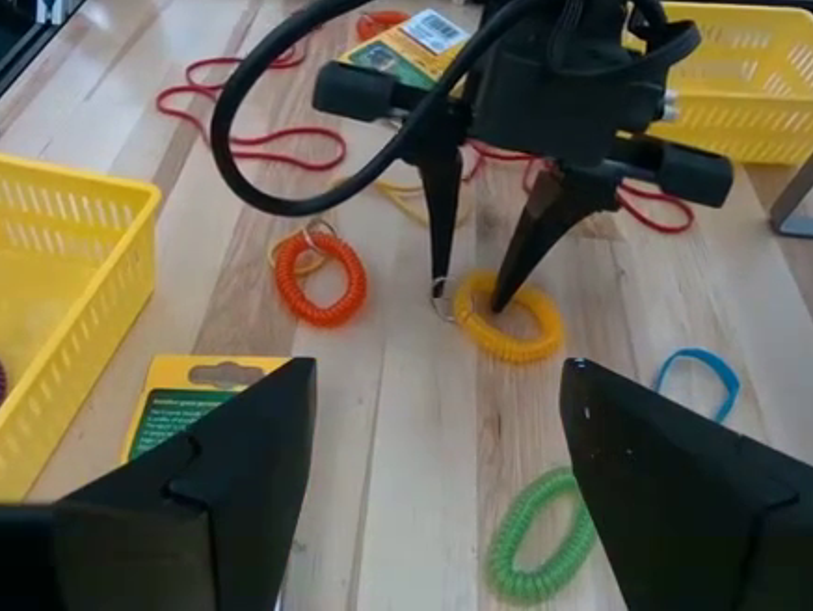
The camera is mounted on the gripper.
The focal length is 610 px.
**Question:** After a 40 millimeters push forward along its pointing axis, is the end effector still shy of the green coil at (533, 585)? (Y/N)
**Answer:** Y

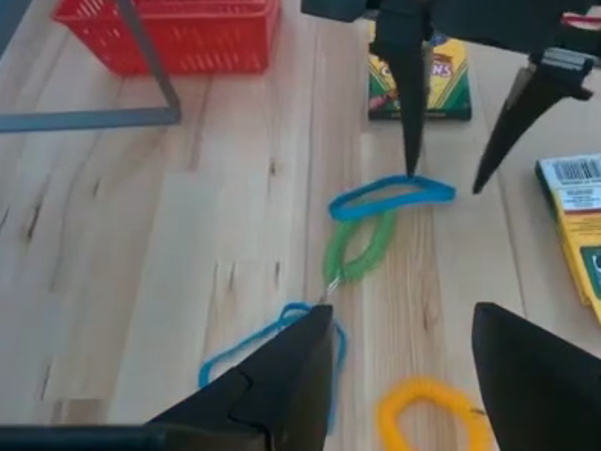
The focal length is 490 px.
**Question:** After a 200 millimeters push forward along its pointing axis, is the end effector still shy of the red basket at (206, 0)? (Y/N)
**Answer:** Y

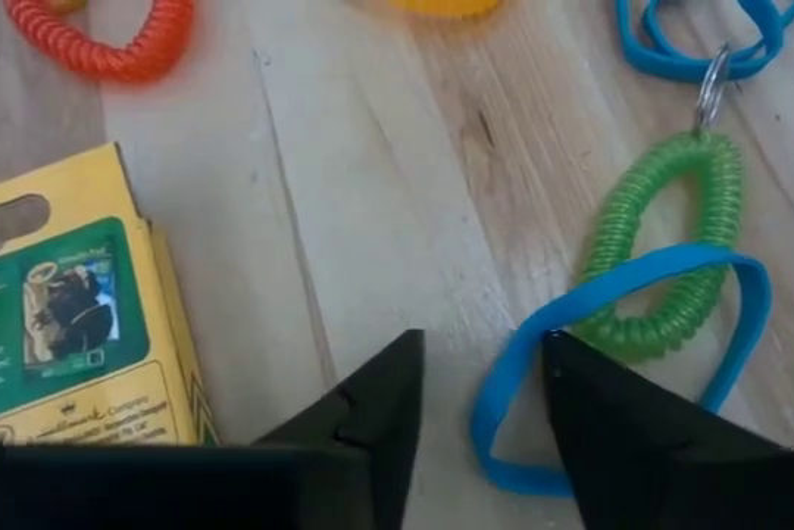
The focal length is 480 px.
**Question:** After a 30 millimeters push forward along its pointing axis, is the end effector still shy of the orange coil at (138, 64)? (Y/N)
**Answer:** Y

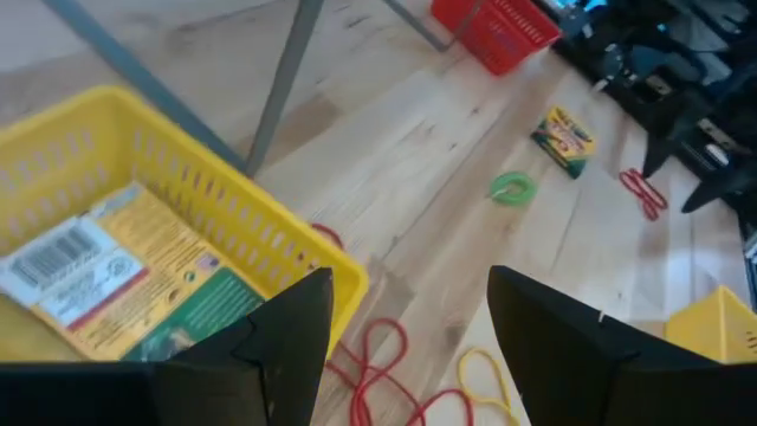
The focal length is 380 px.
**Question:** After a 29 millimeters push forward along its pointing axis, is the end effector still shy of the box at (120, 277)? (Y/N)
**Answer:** Y

